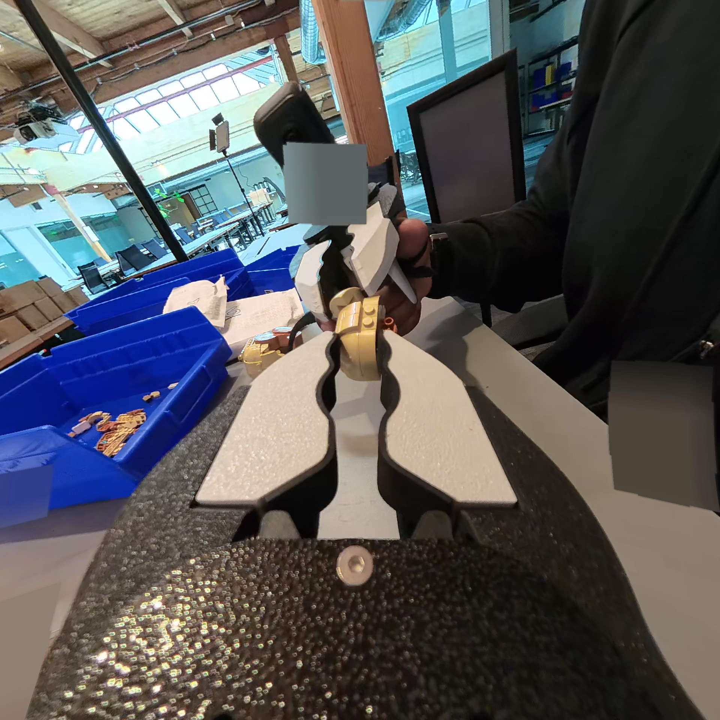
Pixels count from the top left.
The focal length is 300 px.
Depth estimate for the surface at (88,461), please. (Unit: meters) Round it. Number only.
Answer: 0.24
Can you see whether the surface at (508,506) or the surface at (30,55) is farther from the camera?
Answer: surface at (30,55)
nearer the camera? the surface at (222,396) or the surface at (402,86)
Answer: surface at (222,396)
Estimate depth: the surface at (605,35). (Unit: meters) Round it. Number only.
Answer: 0.23
